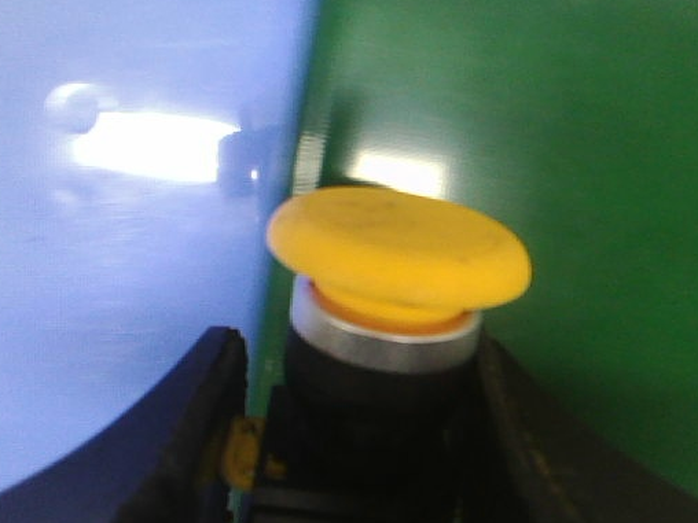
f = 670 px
- Looking at this photo, is point (329,183) or point (77,276) farther from where the picture was taken?
- point (77,276)
- How much extra depth does point (186,232) have over point (559,374)?
- 3.9 centimetres
- From the camera, how far is point (351,35)?
- 14.2 centimetres
- Okay, point (669,518) versus point (18,264): which one's closer to the camera?
- point (669,518)
